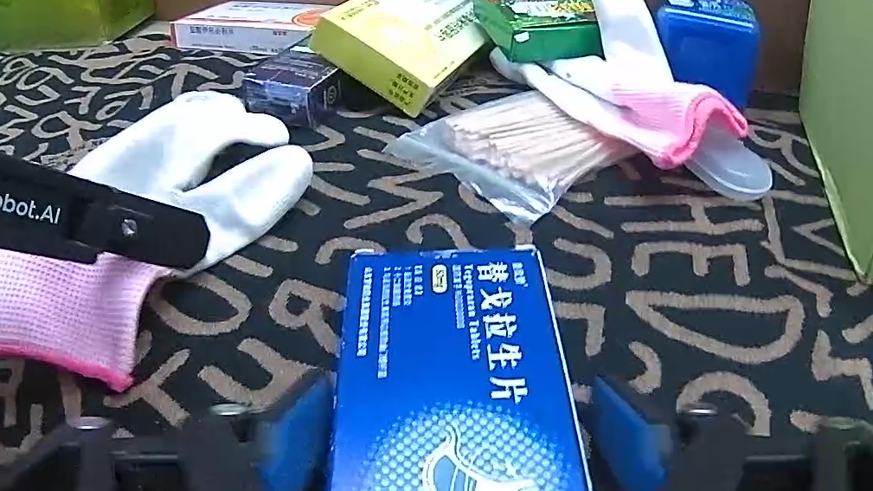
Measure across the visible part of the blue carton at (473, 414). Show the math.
Real size ≈ 5.0 cm
Endpoints: (333, 413), (575, 416)
Size in pixels = √((575 − 333)² + (416 − 413)²) = 242 px
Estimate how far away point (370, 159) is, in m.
0.27
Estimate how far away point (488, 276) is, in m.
0.16
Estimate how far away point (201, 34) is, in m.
0.38
